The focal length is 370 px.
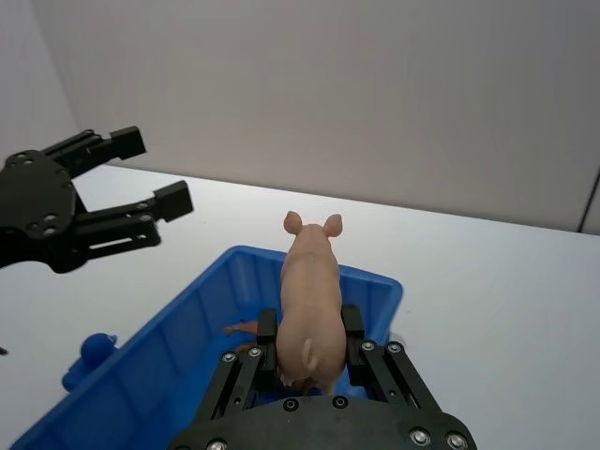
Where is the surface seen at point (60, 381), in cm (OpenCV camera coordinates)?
(-23.1, 15.1, 35.5)

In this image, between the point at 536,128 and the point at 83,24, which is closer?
the point at 536,128

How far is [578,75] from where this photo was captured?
1.320 ft

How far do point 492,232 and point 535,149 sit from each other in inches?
4.57

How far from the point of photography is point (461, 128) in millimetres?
484

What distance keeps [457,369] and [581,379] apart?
98 millimetres

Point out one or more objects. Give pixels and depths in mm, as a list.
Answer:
- box (253,281): 393 mm
- pale pink pig (309,299): 152 mm
- small blue knob (95,349): 330 mm

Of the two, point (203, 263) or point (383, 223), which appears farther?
point (383, 223)

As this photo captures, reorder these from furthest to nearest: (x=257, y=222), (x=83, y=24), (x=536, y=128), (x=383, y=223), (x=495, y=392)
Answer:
(x=83, y=24)
(x=257, y=222)
(x=383, y=223)
(x=536, y=128)
(x=495, y=392)

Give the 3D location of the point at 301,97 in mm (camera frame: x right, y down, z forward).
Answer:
(5, -197, 564)

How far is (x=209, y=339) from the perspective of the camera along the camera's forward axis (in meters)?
0.36

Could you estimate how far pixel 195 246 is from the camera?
0.53m

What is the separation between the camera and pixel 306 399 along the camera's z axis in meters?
0.11

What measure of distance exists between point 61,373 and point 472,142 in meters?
0.55

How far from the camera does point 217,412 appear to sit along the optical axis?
0.372 ft

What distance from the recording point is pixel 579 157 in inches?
17.30

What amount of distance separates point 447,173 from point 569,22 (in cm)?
20.9

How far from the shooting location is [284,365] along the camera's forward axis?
0.14 m
